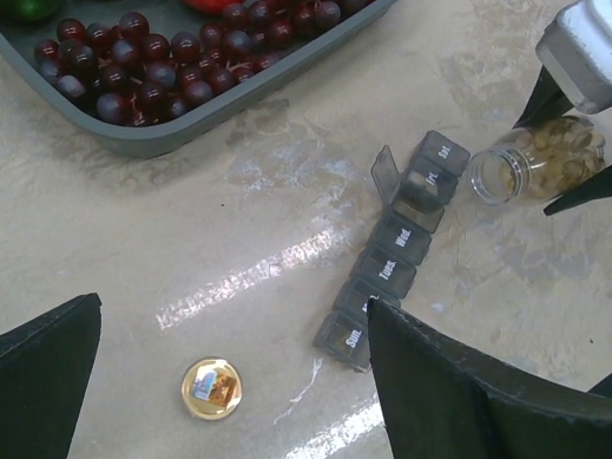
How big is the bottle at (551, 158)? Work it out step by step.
True size ≈ 8.7 cm
Opposite edges: (468, 179), (602, 147)
Apparent size = √((602 - 468)² + (179 - 147)²) = 138 px
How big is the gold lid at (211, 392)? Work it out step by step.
True size ≈ 3.7 cm
Opposite edges: (211, 358), (211, 419)
Apparent size = 419 - 358 = 61 px
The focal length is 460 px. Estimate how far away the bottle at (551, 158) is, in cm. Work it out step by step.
Depth = focal length × true size / apparent size = 460 × 8.7 / 138 = 29.0 cm
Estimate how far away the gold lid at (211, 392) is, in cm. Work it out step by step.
Depth = focal length × true size / apparent size = 460 × 3.7 / 61 = 27.9 cm
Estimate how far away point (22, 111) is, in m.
0.338
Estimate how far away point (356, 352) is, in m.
0.299
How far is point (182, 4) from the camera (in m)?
0.386
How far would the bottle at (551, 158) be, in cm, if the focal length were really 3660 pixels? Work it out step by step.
Depth = focal length × true size / apparent size = 3660 × 8.7 / 138 = 230.7 cm
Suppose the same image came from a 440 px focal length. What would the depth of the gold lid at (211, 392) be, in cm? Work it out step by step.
Depth = focal length × true size / apparent size = 440 × 3.7 / 61 = 26.7 cm
